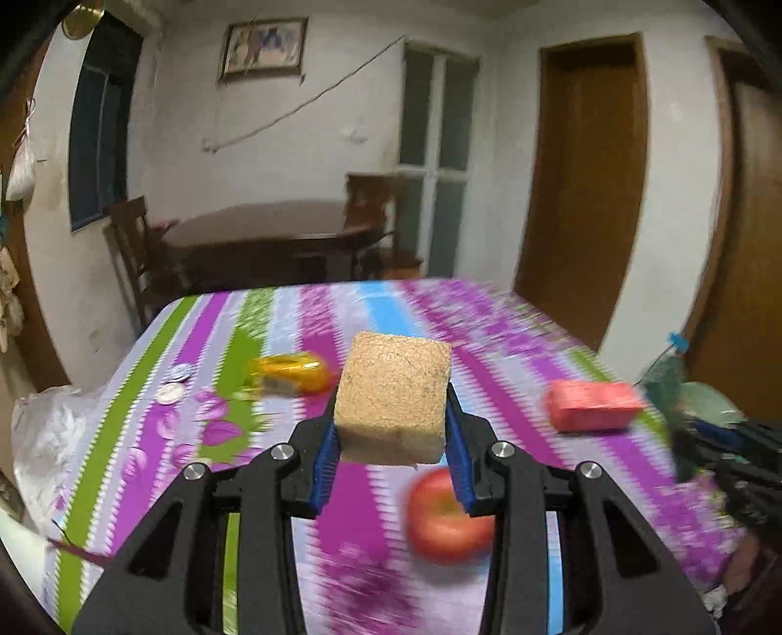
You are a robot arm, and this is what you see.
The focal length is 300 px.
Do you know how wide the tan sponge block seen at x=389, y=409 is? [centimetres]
~3.8 cm
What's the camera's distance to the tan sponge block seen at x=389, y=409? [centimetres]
~10.0 cm
